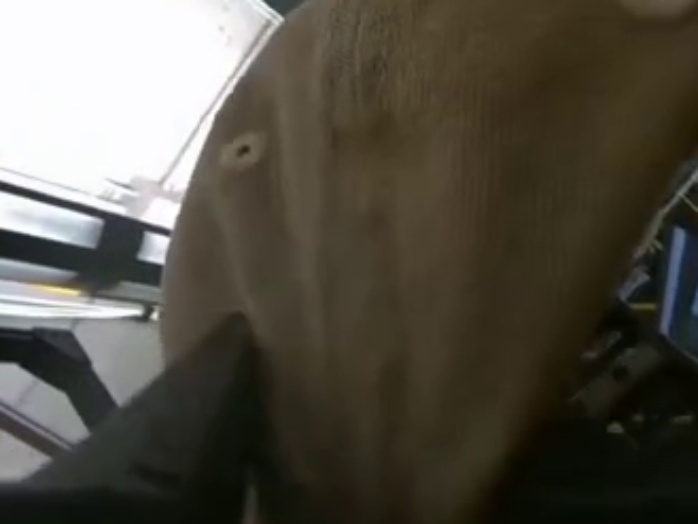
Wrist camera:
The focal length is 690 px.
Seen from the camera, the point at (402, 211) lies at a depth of 9.3 centimetres.
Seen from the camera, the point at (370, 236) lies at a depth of 9.4 centimetres.
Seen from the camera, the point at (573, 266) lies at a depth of 8.6 centimetres.
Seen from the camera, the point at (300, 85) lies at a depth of 10.4 centimetres.
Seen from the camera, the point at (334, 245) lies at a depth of 9.6 centimetres.
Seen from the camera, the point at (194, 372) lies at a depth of 8.1 centimetres.
